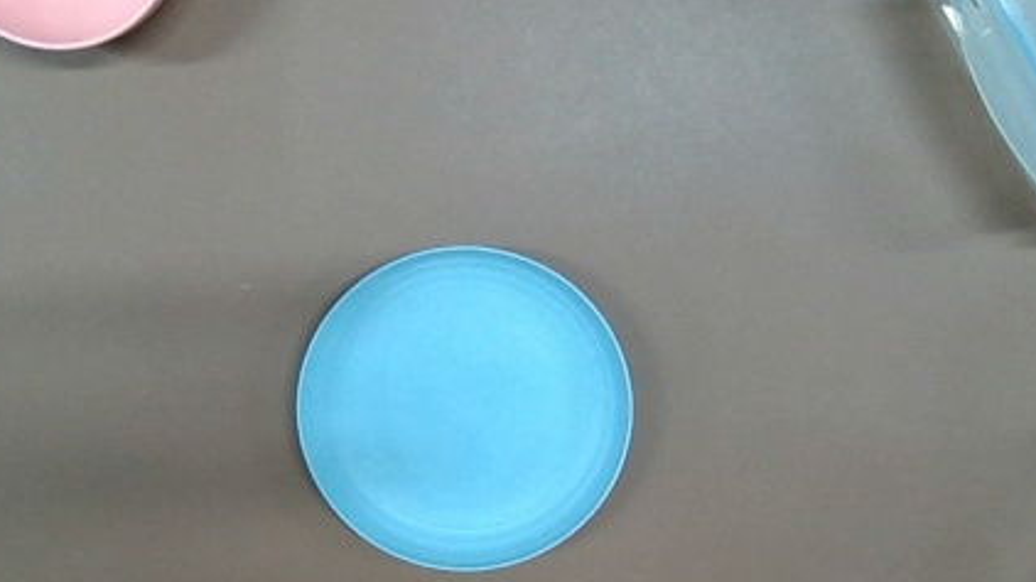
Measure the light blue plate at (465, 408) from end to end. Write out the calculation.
Physical size: about 20.5 cm
Edges: (295, 408), (634, 408)
Apparent size = 634 - 295 = 339 px
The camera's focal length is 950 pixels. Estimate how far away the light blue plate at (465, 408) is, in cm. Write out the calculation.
Depth = focal length * physical size / apparent size = 950 * 20.5 / 339 = 57.4 cm
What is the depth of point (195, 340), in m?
0.581
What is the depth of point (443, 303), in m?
0.569
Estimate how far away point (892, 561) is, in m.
0.611
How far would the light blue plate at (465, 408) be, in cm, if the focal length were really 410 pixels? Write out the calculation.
Depth = focal length * physical size / apparent size = 410 * 20.5 / 339 = 24.8 cm
